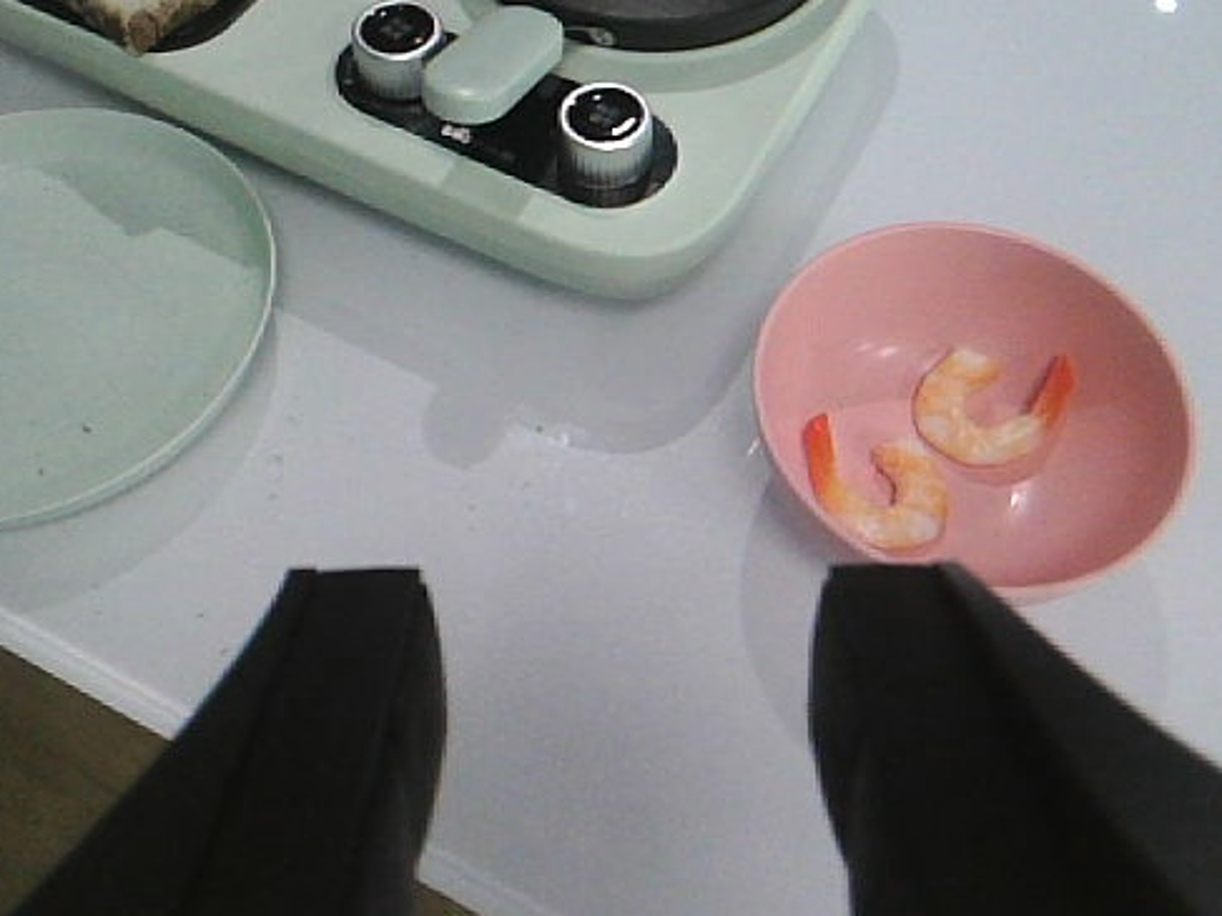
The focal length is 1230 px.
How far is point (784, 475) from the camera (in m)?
0.37
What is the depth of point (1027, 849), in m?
0.08
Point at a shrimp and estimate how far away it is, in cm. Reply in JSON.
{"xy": [914, 520], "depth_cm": 40.9}
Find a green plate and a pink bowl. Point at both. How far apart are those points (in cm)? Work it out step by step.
Green plate: at (38, 292), depth ~ 46.9 cm
Pink bowl: at (851, 332), depth ~ 42.9 cm
Difference across the image ~ 30.0 cm
Depth difference = 46.9 - 42.9 = 4.0 cm
Total distance = sqrt(difference across the image**2 + depth difference**2) = sqrt(30.0**2 + 4.0**2) = 30.3 cm
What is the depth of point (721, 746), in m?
0.38
